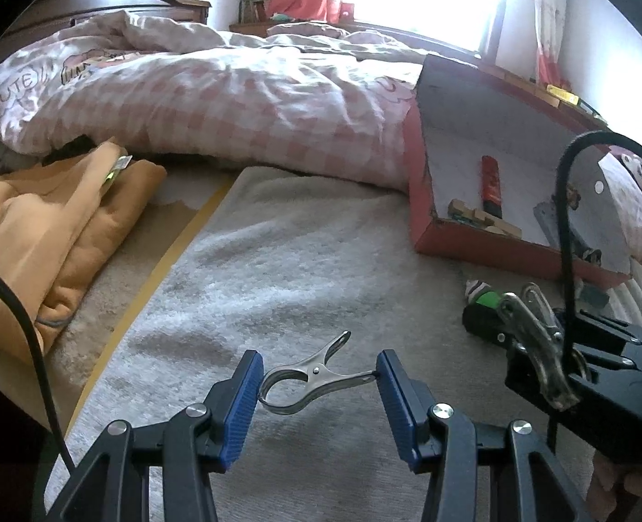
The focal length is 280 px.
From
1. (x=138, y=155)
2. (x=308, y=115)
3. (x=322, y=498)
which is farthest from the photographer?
(x=138, y=155)

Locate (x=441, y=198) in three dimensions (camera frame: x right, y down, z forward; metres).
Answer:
(0.108, -0.057, 0.232)

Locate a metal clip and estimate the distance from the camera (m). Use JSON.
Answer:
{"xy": [312, 380], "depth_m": 0.105}

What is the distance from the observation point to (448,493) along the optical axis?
0.04 m

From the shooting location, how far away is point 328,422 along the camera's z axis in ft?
0.38

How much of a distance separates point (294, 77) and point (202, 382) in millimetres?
321

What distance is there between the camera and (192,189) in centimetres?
27.0

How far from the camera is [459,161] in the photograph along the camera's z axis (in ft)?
0.83

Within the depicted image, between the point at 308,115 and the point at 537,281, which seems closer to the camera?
the point at 537,281

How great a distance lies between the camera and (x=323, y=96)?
0.27 m

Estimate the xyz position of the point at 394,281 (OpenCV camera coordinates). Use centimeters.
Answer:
(5.0, 1.3, 18.6)

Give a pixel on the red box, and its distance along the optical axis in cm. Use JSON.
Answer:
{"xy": [486, 247], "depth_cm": 18.2}

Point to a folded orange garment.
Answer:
(41, 233)

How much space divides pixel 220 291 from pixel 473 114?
0.30m

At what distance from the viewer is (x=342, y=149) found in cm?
25.1

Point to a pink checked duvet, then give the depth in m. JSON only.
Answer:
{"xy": [220, 100], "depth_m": 0.243}

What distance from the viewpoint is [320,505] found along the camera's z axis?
0.286 ft

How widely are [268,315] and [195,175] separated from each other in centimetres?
21.3

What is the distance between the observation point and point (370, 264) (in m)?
0.20

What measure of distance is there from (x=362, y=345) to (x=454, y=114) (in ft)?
0.85

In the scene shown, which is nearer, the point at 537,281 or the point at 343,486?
the point at 343,486
